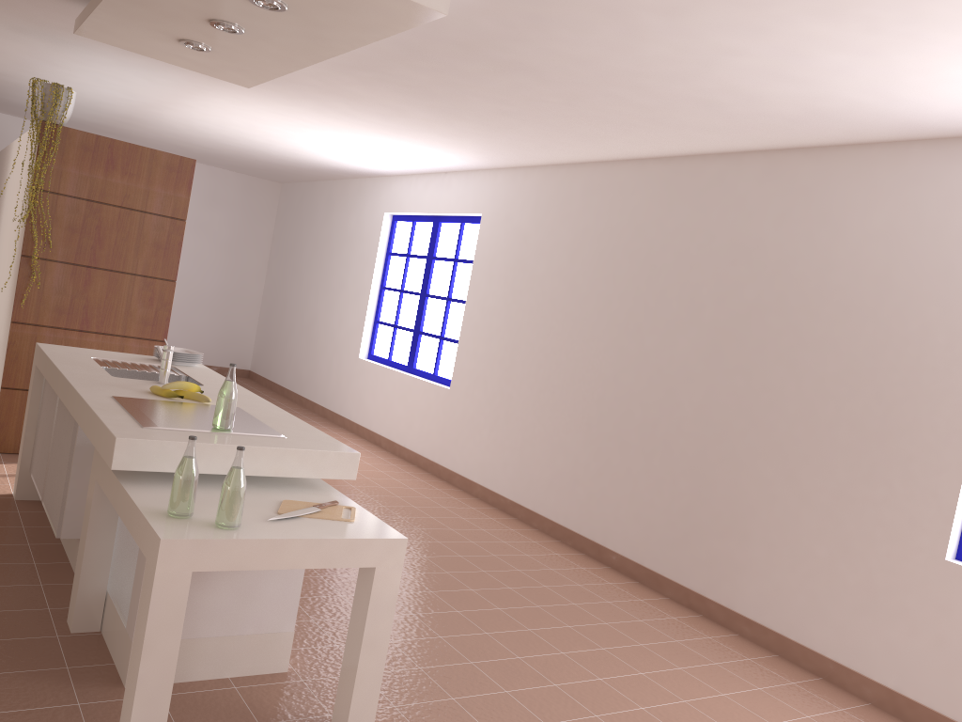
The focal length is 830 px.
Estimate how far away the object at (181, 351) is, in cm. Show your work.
Edges: (153, 351), (202, 353)
True span: about 26.4 cm
Apparent span = sqrt((202 - 153)^2 + (353 - 351)^2) = 49 px
Depth = focal length * true span / apparent span = 830 * 26.4 / 49 = 447.2 cm
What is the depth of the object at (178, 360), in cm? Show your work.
Edges: (154, 358), (202, 361)
True span: about 25.8 cm
Apparent span = sqrt((202 - 154)^2 + (361 - 358)^2) = 48 px
Depth = focal length * true span / apparent span = 830 * 25.8 / 48 = 446.1 cm
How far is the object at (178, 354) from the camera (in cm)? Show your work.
Edges: (153, 351), (203, 357)
True span: about 26.9 cm
Apparent span = sqrt((203 - 153)^2 + (357 - 351)^2) = 50 px
Depth = focal length * true span / apparent span = 830 * 26.9 / 50 = 446.5 cm
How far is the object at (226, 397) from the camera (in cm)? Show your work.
Edges: (230, 363), (222, 430)
True span: about 23.7 cm
Apparent span = sqrt((230 - 222)^2 + (430 - 363)^2) = 67 px
Depth = focal length * true span / apparent span = 830 * 23.7 / 67 = 293.6 cm
